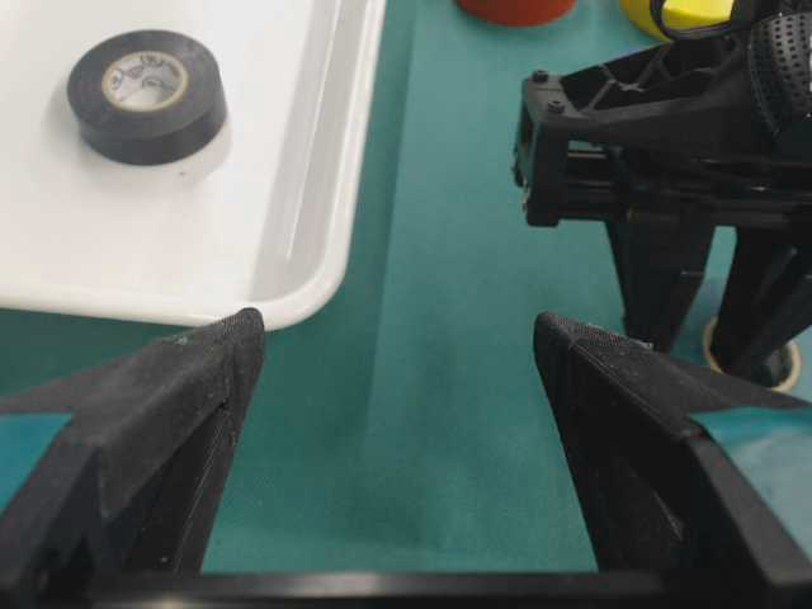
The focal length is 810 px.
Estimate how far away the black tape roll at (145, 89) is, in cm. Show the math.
True size ≈ 6.3 cm
Edges: (76, 113), (219, 81)
Apparent size = √((219 − 76)² + (113 − 81)²) = 147 px
Depth = focal length × true size ÷ apparent size = 810 × 6.3 ÷ 147 = 34.7 cm
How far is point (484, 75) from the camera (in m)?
0.403
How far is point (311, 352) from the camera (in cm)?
31.8
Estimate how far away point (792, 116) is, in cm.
18.9
